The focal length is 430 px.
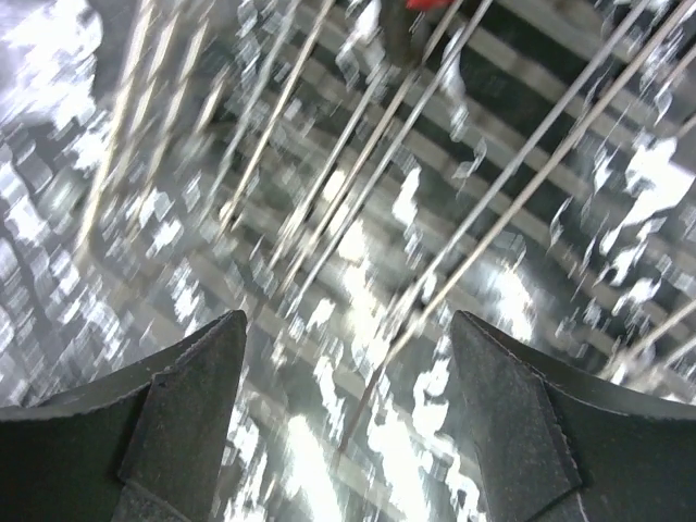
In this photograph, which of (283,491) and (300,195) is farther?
(283,491)

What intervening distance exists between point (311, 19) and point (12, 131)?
262 millimetres

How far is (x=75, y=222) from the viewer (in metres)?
0.342

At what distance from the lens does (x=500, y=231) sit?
240 millimetres

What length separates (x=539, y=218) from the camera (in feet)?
0.760

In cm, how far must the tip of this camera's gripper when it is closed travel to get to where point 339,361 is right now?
17.0

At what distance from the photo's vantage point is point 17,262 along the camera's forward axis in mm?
383

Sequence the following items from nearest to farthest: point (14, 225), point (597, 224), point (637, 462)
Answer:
point (637, 462), point (597, 224), point (14, 225)

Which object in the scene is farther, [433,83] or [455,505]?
[455,505]

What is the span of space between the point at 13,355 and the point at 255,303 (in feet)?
1.030

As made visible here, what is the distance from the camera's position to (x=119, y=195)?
1.043ft

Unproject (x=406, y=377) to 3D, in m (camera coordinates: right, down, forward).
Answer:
(0.038, 0.079, 0.299)

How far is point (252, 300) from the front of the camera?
315mm

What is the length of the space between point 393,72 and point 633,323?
0.192 metres

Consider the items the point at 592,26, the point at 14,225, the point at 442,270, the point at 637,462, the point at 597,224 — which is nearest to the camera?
the point at 637,462

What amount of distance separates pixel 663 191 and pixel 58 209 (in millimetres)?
417

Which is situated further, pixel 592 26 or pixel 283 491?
pixel 283 491

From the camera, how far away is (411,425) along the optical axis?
12.33 inches

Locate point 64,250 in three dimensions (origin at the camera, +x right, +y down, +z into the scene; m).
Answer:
(-0.245, -0.013, 0.358)

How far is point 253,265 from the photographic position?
0.995 feet

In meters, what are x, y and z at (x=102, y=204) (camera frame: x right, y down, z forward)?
(-0.193, -0.047, 0.326)

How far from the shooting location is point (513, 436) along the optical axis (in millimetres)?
94

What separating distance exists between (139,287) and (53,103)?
5.82 inches

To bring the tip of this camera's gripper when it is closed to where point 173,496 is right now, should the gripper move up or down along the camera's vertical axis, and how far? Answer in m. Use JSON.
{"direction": "down", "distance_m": 0.030}

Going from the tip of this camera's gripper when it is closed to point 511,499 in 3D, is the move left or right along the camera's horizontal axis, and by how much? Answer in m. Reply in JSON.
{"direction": "right", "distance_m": 0.038}

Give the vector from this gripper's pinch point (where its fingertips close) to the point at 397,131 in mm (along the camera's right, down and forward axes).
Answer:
(27, -94, 87)

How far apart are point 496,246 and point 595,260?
0.172ft
